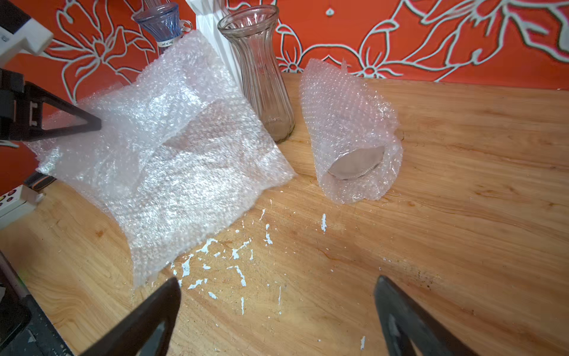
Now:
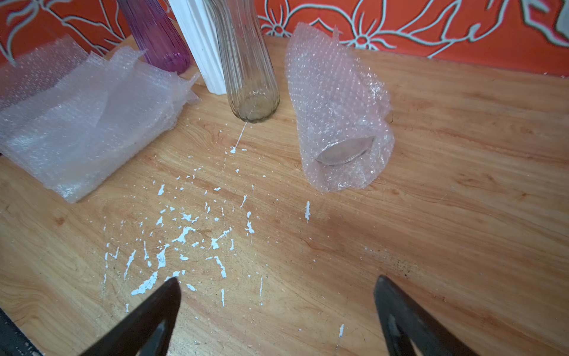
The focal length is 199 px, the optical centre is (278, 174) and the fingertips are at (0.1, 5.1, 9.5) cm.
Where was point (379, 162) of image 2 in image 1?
[391, 173]
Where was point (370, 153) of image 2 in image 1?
[382, 165]
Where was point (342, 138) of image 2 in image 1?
[352, 149]
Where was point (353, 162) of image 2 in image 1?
[367, 176]
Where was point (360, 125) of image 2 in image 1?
[369, 137]
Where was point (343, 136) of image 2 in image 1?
[353, 146]
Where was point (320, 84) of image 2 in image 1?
[331, 106]
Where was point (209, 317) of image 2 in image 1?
[229, 324]
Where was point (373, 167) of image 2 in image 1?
[386, 178]
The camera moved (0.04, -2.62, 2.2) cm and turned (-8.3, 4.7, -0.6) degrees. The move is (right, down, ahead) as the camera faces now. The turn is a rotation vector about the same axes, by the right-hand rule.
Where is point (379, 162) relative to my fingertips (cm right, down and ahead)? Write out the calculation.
Match in image 1: (391, 173)
Lens distortion: small, but non-square pixels can throw off triangulation
Estimated depth ≈ 27.9 cm
Right of the camera ≈ 14.1 cm
Down from the camera ≈ -1.5 cm
Offset = (right, down, depth) - fingertips = (14.1, -1.5, 27.9) - (0.1, 5.1, 9.5) = (14.0, -6.6, 18.4) cm
Between the fingers? no
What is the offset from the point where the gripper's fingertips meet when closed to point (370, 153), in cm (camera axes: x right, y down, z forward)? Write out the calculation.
Match in image 1: (382, 165)
Lens distortion: small, but non-square pixels can throw off triangulation
Estimated depth ≈ 28.7 cm
Right of the camera ≈ 13.3 cm
Down from the camera ≈ -2.8 cm
Offset = (right, down, depth) - fingertips = (13.3, -2.8, 28.7) - (0.1, 5.1, 9.5) = (13.2, -7.9, 19.2) cm
Between the fingers? no
